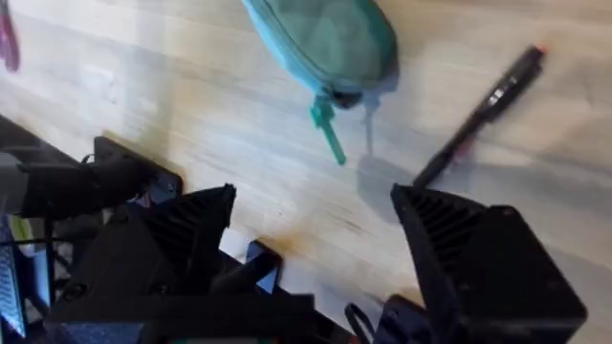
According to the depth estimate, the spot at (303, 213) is 37.2 centimeters from the camera.
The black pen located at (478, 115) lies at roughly 25.5 centimeters from the camera.
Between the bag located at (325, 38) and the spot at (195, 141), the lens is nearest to the bag located at (325, 38).
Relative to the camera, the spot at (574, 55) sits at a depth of 22.6 centimeters.
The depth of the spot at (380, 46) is 26.5 centimeters.
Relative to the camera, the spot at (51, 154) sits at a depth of 68.1 centimeters.
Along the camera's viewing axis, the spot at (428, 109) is 28.1 centimeters out.
